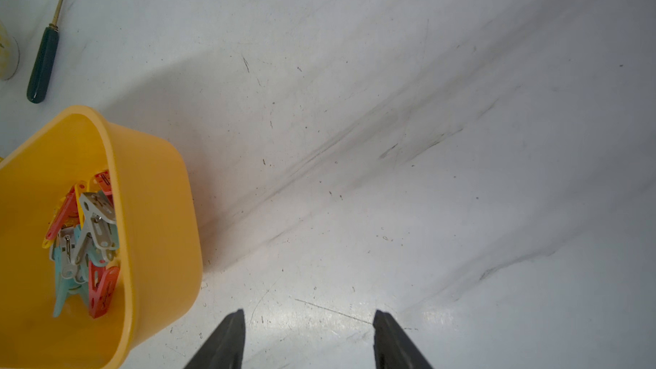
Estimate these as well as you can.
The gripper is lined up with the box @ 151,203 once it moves 109 millimeters left and 7 millimeters up.
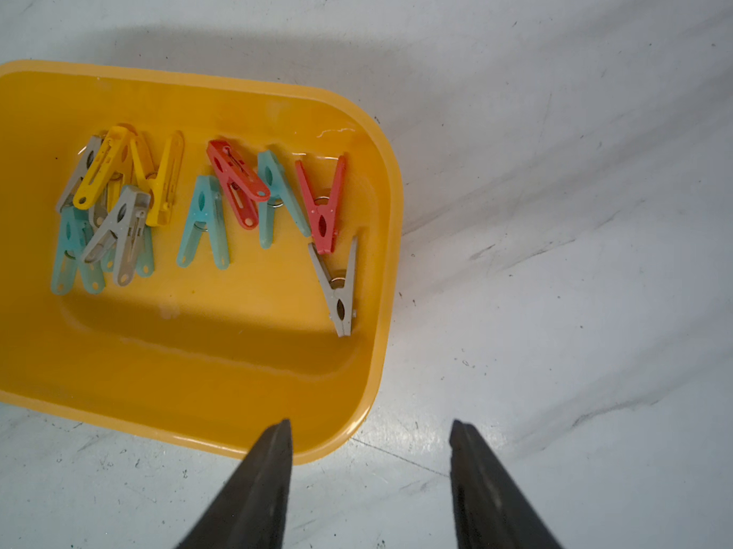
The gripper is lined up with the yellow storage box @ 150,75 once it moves 111 millimeters left and 77 millimeters up.
